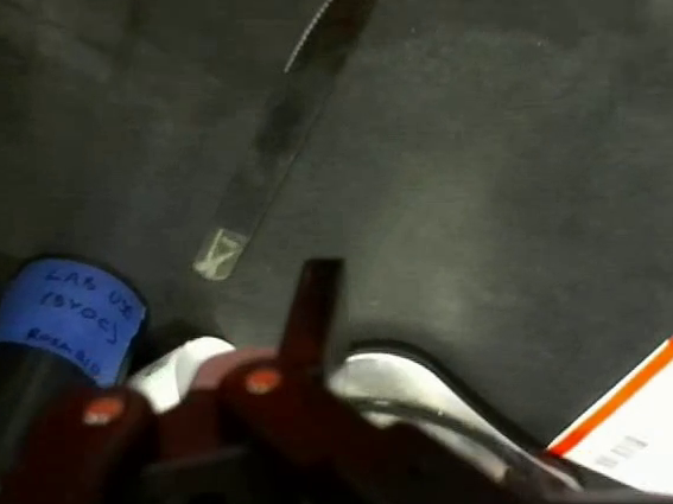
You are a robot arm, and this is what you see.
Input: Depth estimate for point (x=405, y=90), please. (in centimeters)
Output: The camera is 30.1 centimeters from point (x=405, y=90).
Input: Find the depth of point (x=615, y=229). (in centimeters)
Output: I'd estimate 32.5 centimeters.
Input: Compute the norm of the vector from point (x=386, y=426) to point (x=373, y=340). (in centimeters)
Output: Around 29.4 centimeters.
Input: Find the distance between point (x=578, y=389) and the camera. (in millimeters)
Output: It's roughly 391 millimeters from the lens.
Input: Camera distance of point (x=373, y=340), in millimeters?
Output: 392 millimeters or so.
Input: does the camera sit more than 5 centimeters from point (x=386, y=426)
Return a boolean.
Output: true
